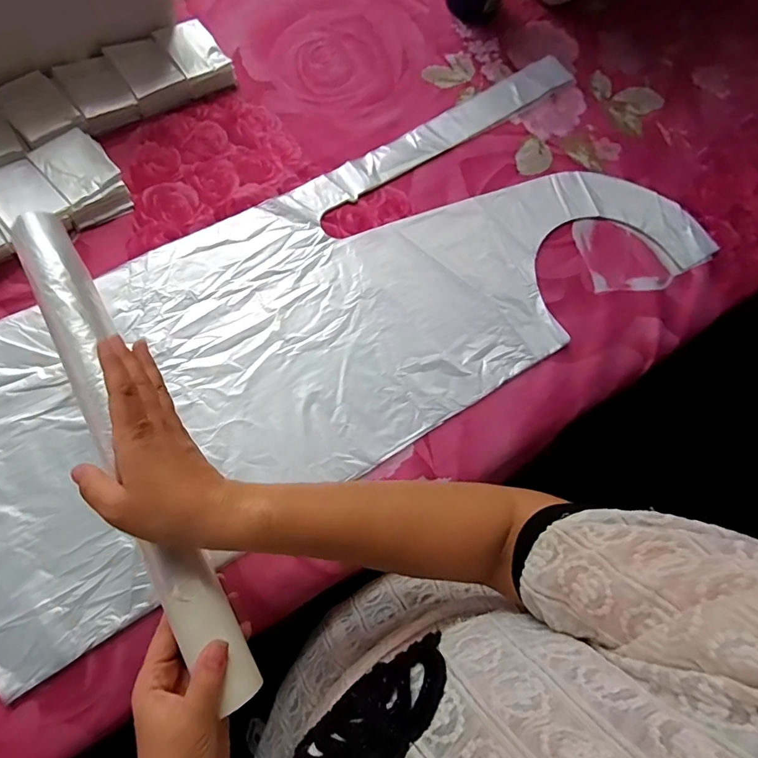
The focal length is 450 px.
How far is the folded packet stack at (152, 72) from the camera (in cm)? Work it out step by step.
Edges: (127, 42), (170, 109)
True size: about 9.7 cm
Size in pixels = sqrt((170 - 127)^2 + (109 - 42)^2) = 80 px
Distance from the camera = focal length * true size / size in pixels = 450 * 9.7 / 80 = 54.6 cm
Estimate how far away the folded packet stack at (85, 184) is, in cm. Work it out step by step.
Edges: (57, 136), (113, 218)
True size: about 10.8 cm
Size in pixels = sqrt((113 - 57)^2 + (218 - 136)^2) = 99 px
Distance from the camera = focal length * true size / size in pixels = 450 * 10.8 / 99 = 49.1 cm
